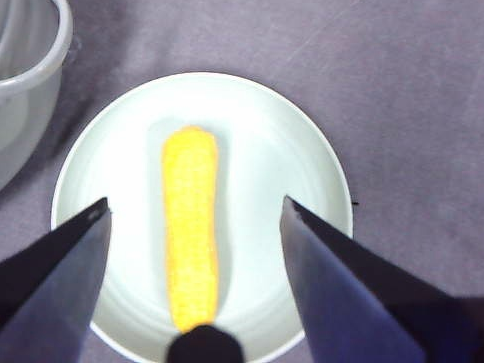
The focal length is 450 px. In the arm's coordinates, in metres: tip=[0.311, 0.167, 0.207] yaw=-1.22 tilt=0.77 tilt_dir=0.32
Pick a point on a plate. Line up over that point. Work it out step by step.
Plate: at (290, 144)
Going straight down, the gripper lands at: (186, 263)
Gap right in the picture ≈ 0.074 m
Gap up in the picture ≈ 0.087 m
Picture right, in the arm's axes = (cos(yaw), sin(yaw)) = (cos(-1.22), sin(-1.22)) = (0.344, -0.939)
Picture up, in the arm's axes = (-sin(yaw), cos(yaw)) = (0.939, 0.344)
Move = gap right × picture right + gap up × picture up = 0.074 × (0.344, -0.939) + 0.087 × (0.939, 0.344) = (0.107, -0.040) m
Goal = tip + move = (0.311, 0.167) + (0.107, -0.040) = (0.418, 0.127) m
Length of the move = √(0.107² + (-0.040)²) = 0.114 m
Lined up already (within 0.02 m)? 0.114 ≥ 0.02, so no
